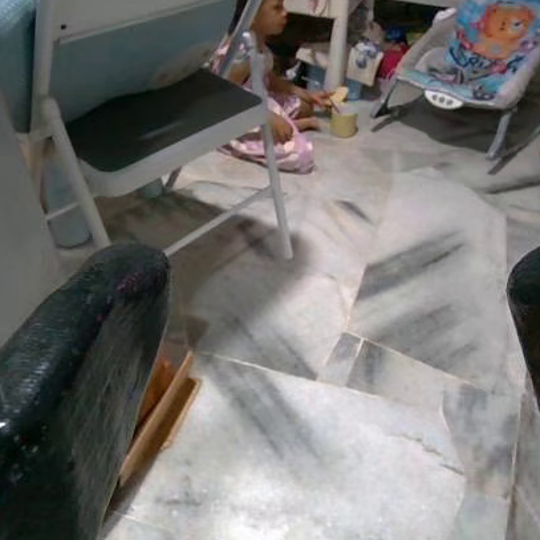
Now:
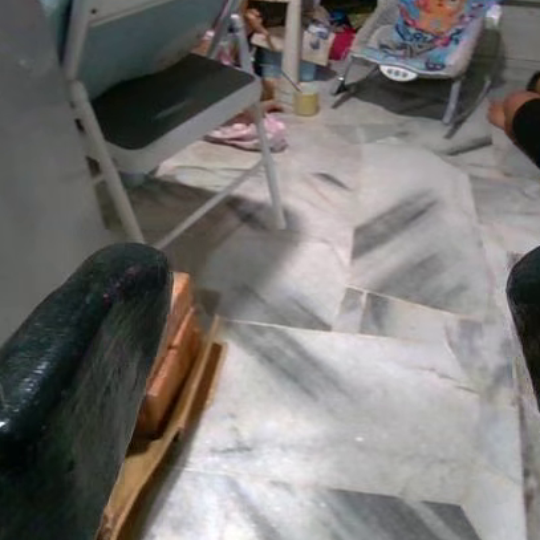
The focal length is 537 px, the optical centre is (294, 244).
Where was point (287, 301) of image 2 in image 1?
[275, 340]
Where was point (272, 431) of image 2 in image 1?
[226, 487]
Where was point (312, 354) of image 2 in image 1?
[289, 405]
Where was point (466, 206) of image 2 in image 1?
[496, 253]
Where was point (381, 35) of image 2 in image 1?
[431, 57]
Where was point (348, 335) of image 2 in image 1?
[333, 387]
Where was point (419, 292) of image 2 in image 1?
[423, 347]
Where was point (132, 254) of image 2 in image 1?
on the gripper
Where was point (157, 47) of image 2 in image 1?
[154, 63]
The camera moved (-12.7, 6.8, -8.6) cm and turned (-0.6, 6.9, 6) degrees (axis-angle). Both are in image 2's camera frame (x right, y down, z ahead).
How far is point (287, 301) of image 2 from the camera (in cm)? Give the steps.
Match in image 1: (275, 340)
Lens distortion: small
Without the rotation = (275, 340) rotated by (0.6, -6.9, -6) degrees = (220, 340)
Shift in x = 220 - 287 = -67 px
Pixels from centre = 220 - 294 = -74 px
Depth = (focal length × move right - pixels from centre × move ahead) / shift = (537 × (-12.7) - (-74) × (-8.6)) / (-67) = (-6819.9 - 636.4) / (-67) = -7456.3 / (-67) = 111.3 cm
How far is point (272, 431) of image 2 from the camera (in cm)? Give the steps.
Match in image 1: (226, 487)
Lens distortion: small
Without the rotation = (226, 487) rotated by (0.6, -6.9, -6) degrees = (186, 494)
Shift in x = 186 - 272 = -86 px
Pixels from centre = 186 - 294 = -108 px
Depth = (focal length × move right - pixels from centre × move ahead) / shift = (537 × (-12.7) - (-108) × (-8.6)) / (-86) = (-6819.9 - 928.8) / (-86) = -7748.7 / (-86) = 90.1 cm
